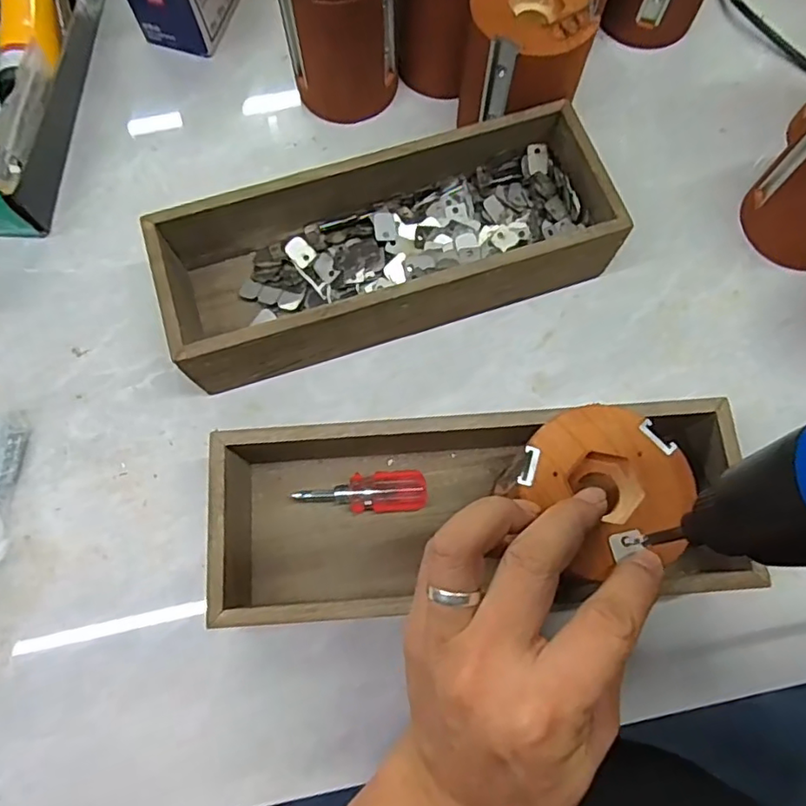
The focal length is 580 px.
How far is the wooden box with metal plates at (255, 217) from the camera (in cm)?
37.8
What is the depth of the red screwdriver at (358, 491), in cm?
34.9
